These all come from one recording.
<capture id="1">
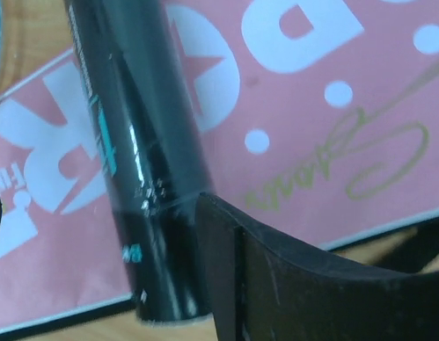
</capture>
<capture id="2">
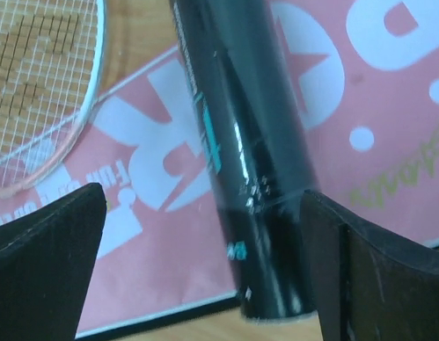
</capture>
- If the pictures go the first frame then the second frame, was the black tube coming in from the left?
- Yes.
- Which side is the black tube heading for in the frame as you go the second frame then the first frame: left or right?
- Left.
